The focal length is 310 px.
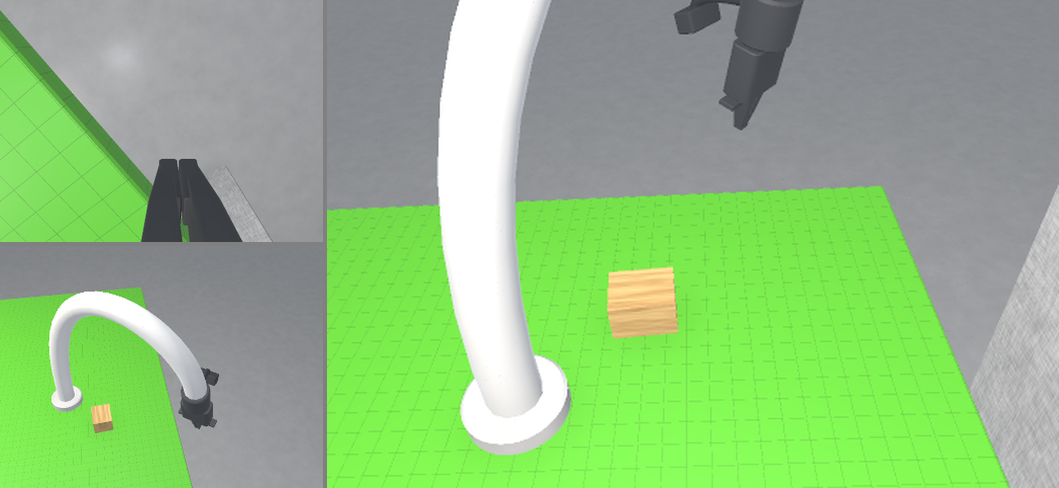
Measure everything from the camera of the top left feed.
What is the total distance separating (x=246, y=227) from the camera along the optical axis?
2.314ft

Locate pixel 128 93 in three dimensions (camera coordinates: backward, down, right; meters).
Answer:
(-0.962, -0.085, -0.102)

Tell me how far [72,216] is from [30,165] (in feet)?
0.141

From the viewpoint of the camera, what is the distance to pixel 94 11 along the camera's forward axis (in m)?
0.902

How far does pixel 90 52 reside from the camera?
92.9 centimetres

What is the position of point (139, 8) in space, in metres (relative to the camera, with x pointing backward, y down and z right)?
(-0.905, -0.326, -0.064)

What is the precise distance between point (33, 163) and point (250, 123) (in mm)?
884

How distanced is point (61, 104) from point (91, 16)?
79.3 centimetres

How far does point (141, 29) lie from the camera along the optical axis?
91.8 cm

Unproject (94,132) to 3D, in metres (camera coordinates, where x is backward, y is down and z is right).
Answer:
(-0.195, 0.007, -0.043)

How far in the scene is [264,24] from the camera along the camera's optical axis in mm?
927

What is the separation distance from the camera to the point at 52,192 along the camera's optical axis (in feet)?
0.642

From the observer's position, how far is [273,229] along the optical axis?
42.93 inches

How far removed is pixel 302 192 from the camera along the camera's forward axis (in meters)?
1.060

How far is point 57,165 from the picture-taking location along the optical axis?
0.192 m

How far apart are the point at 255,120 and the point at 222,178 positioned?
210 millimetres
